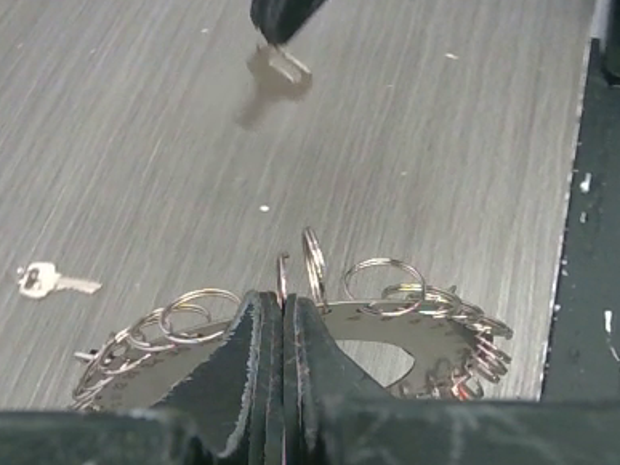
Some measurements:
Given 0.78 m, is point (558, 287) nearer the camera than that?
yep

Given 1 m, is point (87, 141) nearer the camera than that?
yep

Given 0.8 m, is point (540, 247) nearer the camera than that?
yep

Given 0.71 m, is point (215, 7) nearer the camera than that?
yep

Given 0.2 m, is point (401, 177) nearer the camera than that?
nope

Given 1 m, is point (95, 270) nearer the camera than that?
yep

